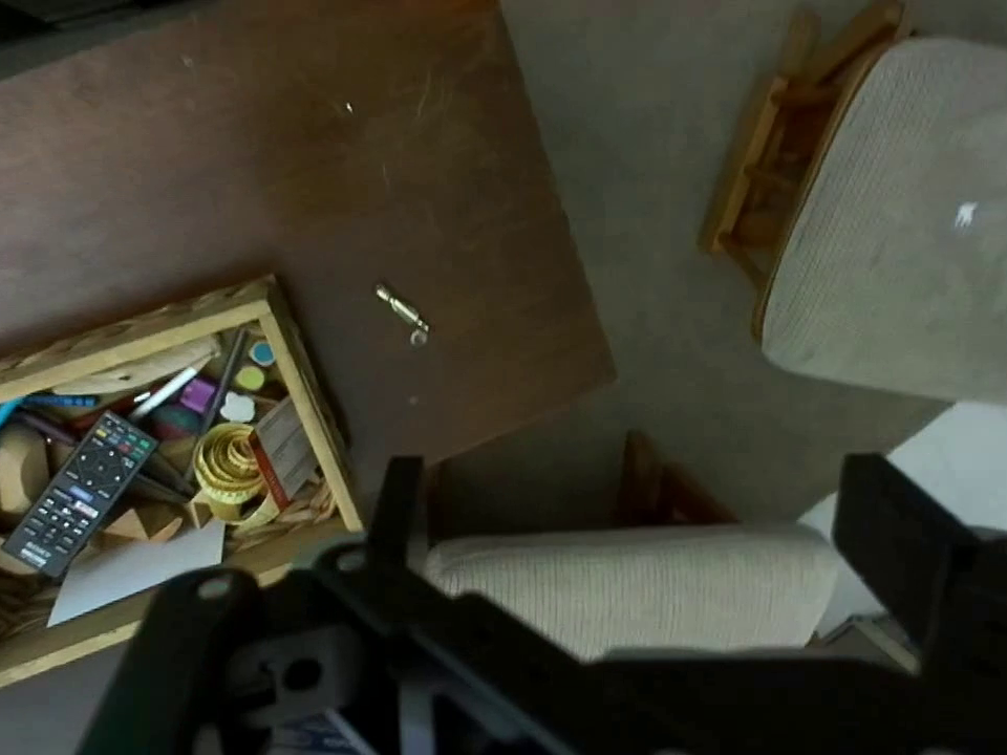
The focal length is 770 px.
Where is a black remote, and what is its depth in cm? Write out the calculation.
Pixel: (77, 492)
Edge pixels: (30, 565), (136, 426)
Span in pixels = sqrt((136 - 30)**2 + (565 - 426)**2) = 175 px
True span ~ 13.6 cm
Distance from the camera = focal length * true span / span in pixels = 770 * 13.6 / 175 = 59.8 cm
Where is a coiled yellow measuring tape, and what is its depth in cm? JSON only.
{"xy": [226, 460], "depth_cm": 61.7}
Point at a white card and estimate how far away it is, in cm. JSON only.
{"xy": [135, 573], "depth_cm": 59.5}
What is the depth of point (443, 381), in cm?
64.9
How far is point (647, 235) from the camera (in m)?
1.234
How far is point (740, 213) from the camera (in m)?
1.210
